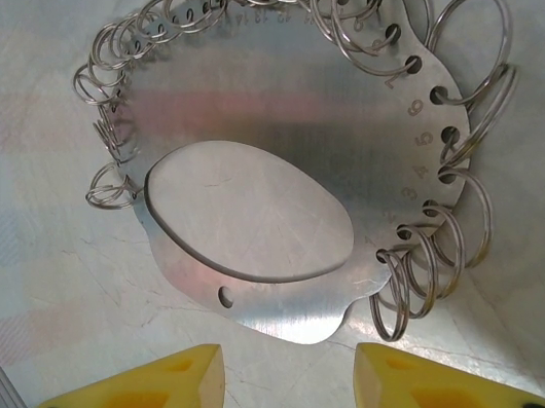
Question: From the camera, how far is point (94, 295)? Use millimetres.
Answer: 261 millimetres

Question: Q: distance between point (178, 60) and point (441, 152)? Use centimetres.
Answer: 11.1 centimetres

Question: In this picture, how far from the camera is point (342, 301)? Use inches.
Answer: 4.9 inches

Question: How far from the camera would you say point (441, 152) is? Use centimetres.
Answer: 9.6 centimetres

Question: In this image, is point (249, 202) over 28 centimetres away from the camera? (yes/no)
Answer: no

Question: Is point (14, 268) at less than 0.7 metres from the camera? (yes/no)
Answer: yes

